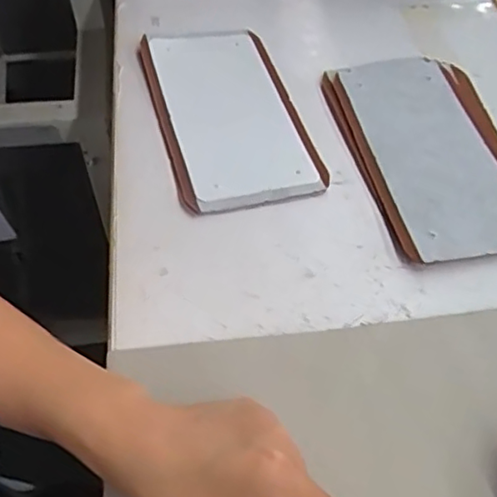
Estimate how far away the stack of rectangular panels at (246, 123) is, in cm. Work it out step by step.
Opposite edges: (210, 33), (259, 205)
True size ≈ 17.1 cm
Size in the image = √((259 − 210)² + (205 − 33)²) = 179 px
Focal length ≈ 610 px
Depth = focal length × true size ÷ size in the image = 610 × 17.1 ÷ 179 = 58.3 cm
